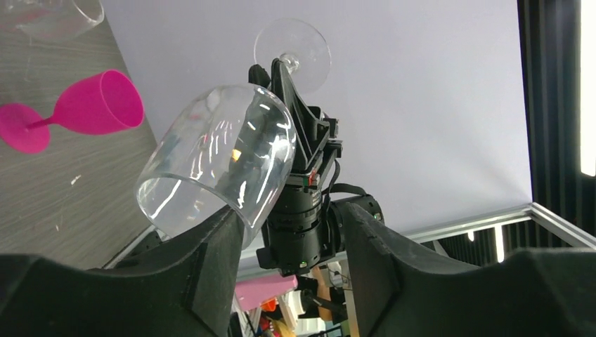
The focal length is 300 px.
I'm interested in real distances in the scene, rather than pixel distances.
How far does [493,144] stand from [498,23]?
29.0 cm

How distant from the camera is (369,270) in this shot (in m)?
0.097

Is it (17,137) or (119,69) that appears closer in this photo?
(17,137)

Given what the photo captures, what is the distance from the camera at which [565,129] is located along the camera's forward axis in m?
1.967

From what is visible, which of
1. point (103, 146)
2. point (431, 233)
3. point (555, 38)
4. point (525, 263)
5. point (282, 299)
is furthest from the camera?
point (555, 38)

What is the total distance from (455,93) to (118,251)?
82.1 centimetres

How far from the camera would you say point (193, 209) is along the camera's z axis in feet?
0.511

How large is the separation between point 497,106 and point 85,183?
91.4 cm

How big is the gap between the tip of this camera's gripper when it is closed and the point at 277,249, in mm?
177

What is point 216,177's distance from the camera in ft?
0.433

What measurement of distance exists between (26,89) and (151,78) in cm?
32.5

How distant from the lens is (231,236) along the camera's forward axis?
0.401 ft

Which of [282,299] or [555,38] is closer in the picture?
[282,299]

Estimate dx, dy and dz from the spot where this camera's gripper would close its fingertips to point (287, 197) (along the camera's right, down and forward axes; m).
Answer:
(-0.006, 0.007, 0.125)

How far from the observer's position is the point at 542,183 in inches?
89.26

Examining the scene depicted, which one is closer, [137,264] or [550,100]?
[137,264]

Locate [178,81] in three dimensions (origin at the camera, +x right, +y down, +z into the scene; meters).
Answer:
(-0.301, -0.223, 0.764)

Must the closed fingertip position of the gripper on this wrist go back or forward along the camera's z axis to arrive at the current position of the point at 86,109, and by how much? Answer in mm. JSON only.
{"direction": "forward", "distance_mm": 240}

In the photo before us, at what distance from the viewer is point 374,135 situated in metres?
0.788

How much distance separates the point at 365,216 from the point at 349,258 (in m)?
0.023

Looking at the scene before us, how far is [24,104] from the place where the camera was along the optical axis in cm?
45.3

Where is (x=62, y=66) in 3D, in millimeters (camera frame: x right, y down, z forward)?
(-422, -185, 539)

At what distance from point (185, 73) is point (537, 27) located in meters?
2.367

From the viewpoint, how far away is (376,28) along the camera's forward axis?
27.93 inches

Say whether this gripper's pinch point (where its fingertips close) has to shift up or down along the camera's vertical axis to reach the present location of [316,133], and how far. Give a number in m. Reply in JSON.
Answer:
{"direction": "up", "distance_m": 0.051}

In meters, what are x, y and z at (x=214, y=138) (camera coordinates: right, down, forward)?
(-0.039, -0.014, 0.139)

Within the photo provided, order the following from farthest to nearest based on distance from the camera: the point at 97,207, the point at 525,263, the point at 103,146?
1. the point at 103,146
2. the point at 97,207
3. the point at 525,263
